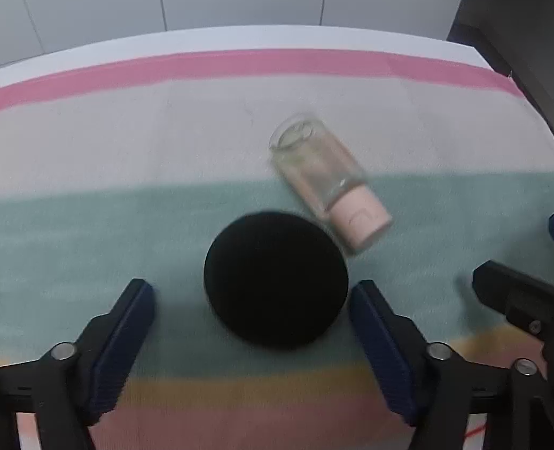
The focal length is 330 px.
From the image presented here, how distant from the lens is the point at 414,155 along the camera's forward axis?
0.541 ft

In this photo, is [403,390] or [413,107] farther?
[413,107]

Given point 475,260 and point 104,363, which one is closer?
point 104,363

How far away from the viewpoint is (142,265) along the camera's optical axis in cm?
12.5

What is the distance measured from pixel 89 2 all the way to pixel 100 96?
89.0 cm

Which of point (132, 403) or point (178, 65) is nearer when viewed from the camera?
point (132, 403)

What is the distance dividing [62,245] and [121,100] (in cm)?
9.7

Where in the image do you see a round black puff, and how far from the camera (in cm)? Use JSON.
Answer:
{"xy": [276, 278], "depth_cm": 11.4}

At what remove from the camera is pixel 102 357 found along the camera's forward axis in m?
0.072

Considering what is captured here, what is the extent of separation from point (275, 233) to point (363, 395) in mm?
71

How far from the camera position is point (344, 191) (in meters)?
0.125

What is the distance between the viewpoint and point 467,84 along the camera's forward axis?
0.208 m

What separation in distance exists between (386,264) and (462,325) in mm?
46

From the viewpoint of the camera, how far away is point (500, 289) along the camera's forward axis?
104mm

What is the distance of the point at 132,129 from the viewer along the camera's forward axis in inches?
6.28

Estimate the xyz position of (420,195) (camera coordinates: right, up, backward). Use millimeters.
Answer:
(72, 14, -152)

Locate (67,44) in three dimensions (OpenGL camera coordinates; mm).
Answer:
(-689, 593, -799)

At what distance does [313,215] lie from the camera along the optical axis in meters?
0.142
